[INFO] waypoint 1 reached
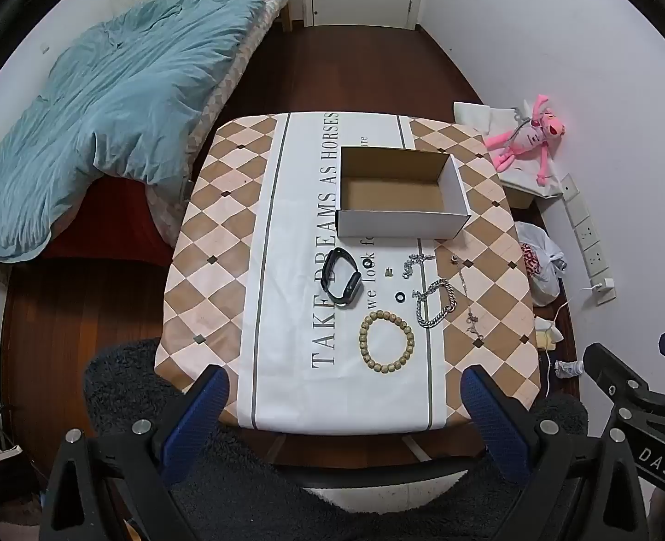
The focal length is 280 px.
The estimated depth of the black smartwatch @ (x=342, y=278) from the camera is 38.6 cm.
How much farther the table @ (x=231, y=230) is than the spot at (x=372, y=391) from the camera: 9.0 cm.
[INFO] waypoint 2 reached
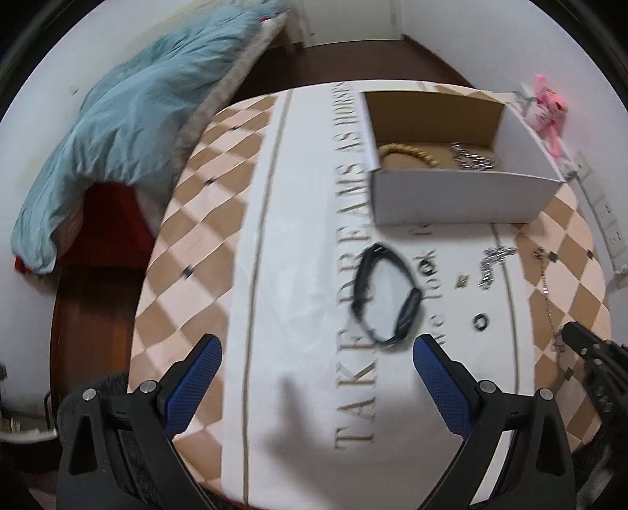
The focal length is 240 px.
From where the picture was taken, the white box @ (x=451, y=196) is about 15.5 cm away.
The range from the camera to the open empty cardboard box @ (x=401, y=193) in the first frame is 43.9 cm.
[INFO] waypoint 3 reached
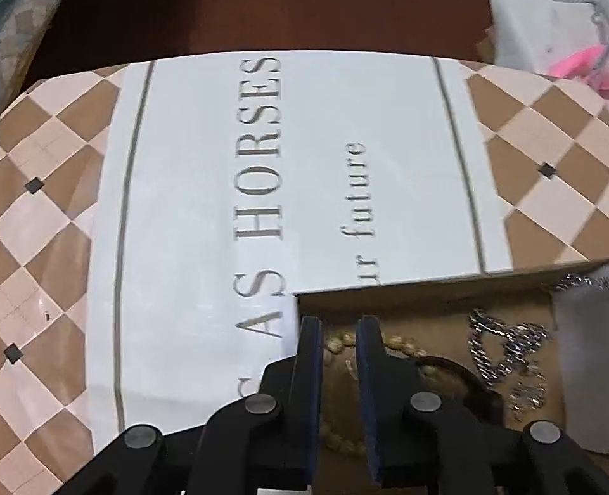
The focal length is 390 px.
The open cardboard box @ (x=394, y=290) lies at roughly 16.4 cm from the camera.
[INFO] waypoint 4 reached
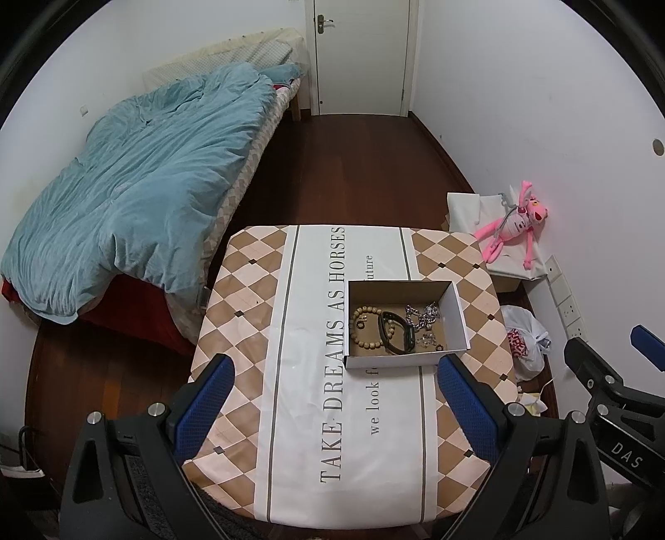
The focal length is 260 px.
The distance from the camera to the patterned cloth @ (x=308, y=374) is 37.8 cm.
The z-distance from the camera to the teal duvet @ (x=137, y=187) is 40.7 cm.
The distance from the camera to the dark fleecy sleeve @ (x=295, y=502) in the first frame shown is 24.1 cm.
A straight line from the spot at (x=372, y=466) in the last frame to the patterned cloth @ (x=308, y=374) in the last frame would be 17.6 cm long.
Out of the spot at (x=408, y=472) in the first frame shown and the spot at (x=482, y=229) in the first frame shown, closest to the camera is the spot at (x=408, y=472) in the first frame shown.
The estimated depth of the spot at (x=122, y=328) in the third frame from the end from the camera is 73.3 cm.
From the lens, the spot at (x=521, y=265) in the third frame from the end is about 16.3 cm away.
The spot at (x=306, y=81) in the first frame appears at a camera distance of 130.3 cm.
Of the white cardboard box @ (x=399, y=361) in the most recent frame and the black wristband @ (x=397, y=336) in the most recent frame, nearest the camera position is the white cardboard box.
